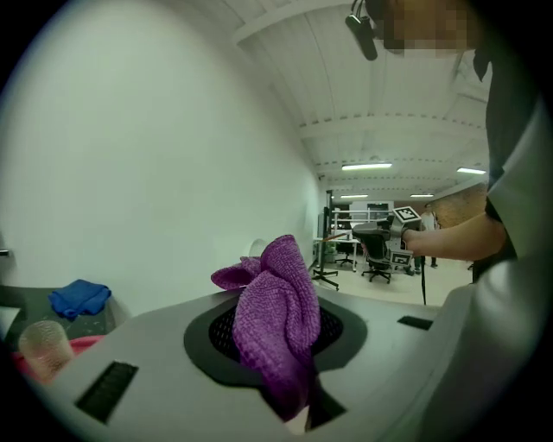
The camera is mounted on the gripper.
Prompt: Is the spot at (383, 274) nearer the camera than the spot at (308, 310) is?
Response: No.

